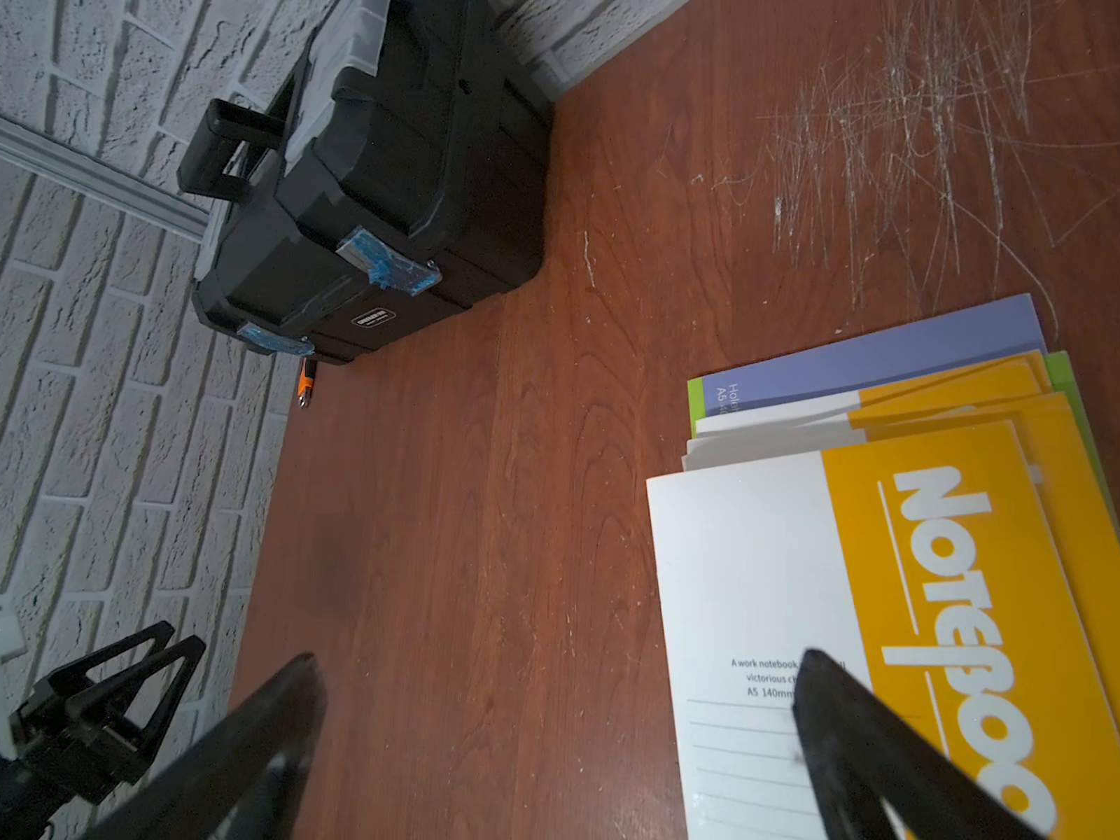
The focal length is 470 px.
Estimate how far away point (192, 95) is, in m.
0.548
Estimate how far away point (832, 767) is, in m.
0.084
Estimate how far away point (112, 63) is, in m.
0.514
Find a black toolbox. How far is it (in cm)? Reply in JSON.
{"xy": [379, 218], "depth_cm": 32.5}
